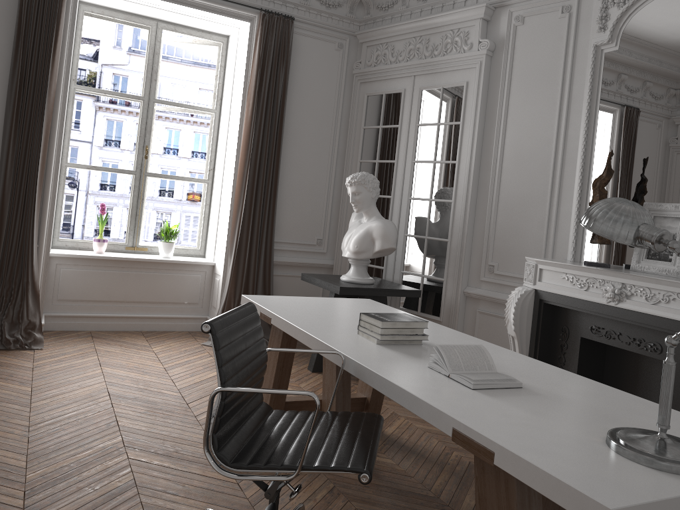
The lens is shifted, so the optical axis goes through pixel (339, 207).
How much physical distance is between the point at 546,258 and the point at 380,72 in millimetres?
2530

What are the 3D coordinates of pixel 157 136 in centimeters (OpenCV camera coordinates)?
(-267, -104, 861)

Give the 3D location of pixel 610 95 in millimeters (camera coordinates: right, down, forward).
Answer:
(1840, -762, 3992)

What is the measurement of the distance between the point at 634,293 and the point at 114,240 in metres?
7.10

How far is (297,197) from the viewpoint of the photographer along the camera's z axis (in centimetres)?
584

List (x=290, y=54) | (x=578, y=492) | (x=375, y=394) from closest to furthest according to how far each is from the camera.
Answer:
(x=578, y=492) → (x=375, y=394) → (x=290, y=54)

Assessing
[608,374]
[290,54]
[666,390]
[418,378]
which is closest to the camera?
[666,390]

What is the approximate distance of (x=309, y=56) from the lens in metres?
5.83

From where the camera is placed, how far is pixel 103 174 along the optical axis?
832cm

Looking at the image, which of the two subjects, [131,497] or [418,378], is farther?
[131,497]

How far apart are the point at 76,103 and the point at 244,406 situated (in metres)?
7.17

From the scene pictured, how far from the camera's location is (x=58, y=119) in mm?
4809

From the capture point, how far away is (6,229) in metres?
4.62

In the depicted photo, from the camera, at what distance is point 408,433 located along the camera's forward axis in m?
3.61

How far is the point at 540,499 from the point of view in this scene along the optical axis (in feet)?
5.29

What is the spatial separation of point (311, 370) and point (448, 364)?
9.10 feet

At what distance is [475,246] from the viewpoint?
4812 mm

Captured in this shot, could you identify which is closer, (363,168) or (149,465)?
(149,465)

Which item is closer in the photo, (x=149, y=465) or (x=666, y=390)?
(x=666, y=390)

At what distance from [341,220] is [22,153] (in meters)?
2.89

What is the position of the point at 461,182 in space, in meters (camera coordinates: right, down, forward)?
(1.01, -0.21, 4.90)

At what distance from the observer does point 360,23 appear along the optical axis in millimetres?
6020

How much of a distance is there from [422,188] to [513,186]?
0.88m
